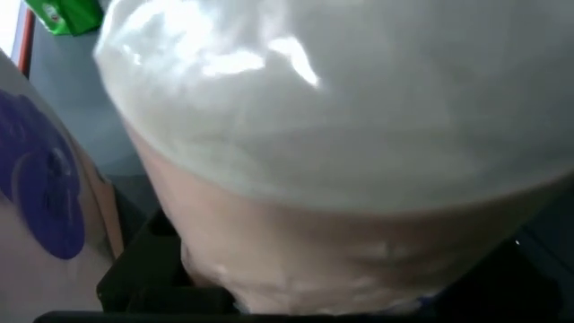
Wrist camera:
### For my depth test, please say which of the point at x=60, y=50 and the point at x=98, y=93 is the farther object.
The point at x=60, y=50.

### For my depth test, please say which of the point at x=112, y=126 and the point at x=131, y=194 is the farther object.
The point at x=112, y=126.

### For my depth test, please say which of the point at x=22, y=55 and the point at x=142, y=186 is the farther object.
The point at x=22, y=55.

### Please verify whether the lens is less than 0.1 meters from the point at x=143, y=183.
Nope.

